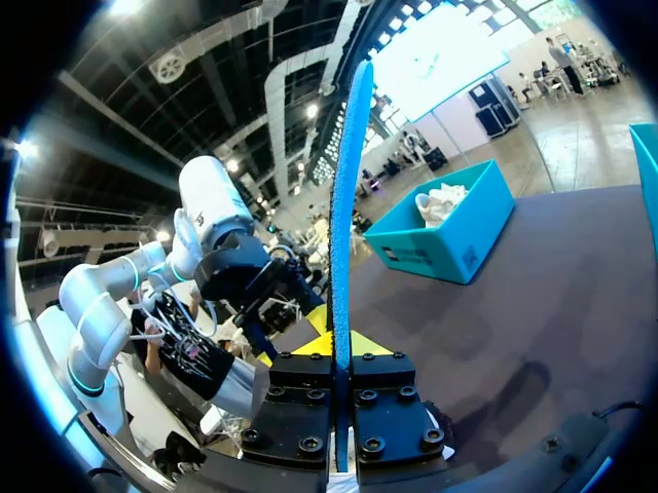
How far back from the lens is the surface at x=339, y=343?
about 3.3 inches

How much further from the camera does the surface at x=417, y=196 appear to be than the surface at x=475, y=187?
about 11.4 inches

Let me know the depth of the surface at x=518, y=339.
about 8.4 inches

